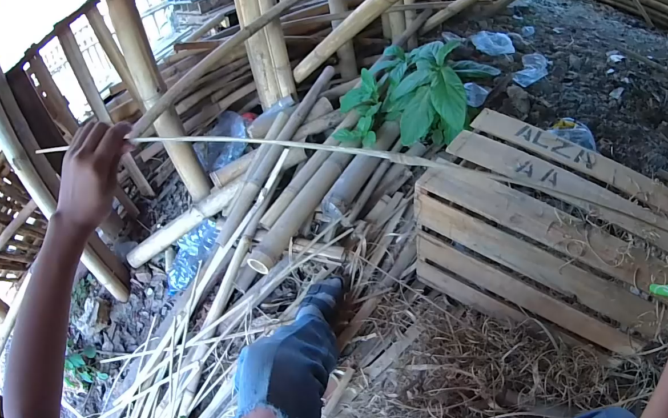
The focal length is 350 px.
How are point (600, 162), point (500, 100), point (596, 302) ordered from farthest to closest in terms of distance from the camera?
point (500, 100), point (600, 162), point (596, 302)

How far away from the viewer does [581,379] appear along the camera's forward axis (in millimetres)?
583

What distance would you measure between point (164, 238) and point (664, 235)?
1528mm

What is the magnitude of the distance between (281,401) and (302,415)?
3.5 cm

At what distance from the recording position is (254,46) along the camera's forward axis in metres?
1.319

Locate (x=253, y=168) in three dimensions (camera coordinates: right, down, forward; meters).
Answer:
(-0.284, -0.141, 1.206)

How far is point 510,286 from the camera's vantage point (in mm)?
679

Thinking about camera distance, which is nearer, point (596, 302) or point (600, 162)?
point (596, 302)

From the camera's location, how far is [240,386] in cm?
40.6

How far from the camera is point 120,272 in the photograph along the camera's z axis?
1.196 meters

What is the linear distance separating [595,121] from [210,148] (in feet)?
5.993

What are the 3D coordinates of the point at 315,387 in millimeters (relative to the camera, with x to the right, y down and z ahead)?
(-32, 238, 429)

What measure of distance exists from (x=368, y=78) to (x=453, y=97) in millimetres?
371

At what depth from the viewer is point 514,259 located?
612mm

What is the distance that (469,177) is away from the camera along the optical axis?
0.677 m

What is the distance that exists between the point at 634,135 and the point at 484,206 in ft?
4.289

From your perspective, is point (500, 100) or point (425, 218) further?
point (500, 100)

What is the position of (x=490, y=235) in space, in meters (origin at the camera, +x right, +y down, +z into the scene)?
(0.299, 0.050, 0.624)

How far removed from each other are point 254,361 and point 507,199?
53.0 centimetres

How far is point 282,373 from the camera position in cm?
40.1

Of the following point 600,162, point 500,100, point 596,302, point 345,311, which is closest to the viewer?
point 596,302

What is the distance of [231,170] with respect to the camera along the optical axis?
1266 millimetres
